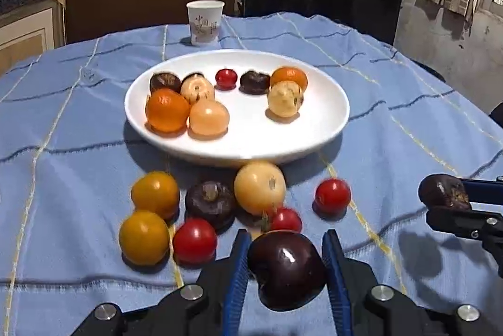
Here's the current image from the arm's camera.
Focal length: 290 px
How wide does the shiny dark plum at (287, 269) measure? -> 2.7 centimeters
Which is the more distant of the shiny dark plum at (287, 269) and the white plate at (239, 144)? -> the white plate
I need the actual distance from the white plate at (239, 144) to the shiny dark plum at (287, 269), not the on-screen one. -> 19.7 centimeters
